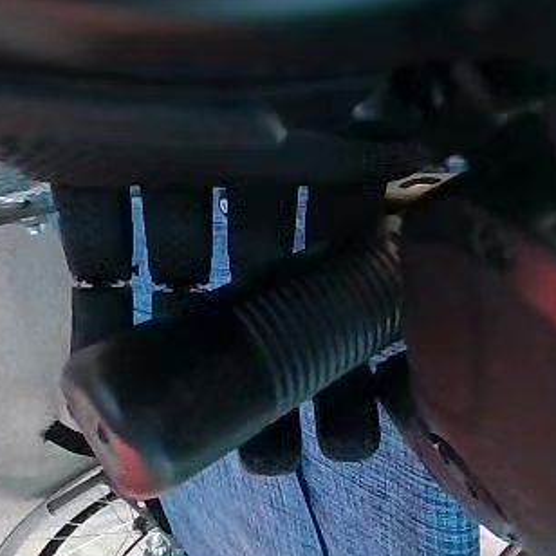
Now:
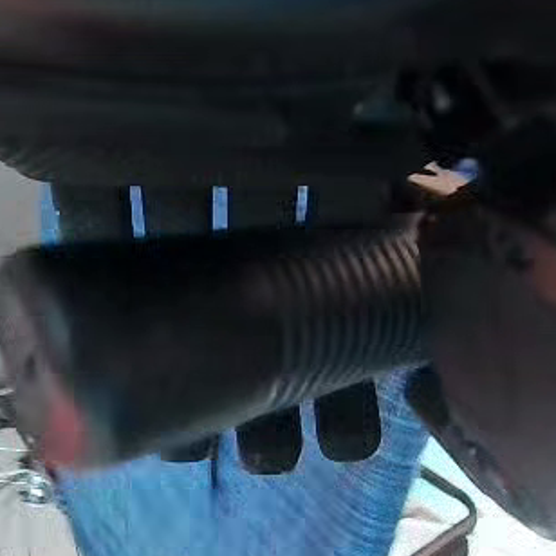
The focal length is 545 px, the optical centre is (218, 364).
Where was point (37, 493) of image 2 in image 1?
[158, 552]
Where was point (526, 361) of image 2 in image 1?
on the gripper
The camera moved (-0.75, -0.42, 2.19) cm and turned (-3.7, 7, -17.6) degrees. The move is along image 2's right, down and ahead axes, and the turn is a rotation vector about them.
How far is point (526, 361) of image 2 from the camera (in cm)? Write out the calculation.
Match in image 1: it moves with the camera, so can't triangulate
Depth ≈ 6.5 cm
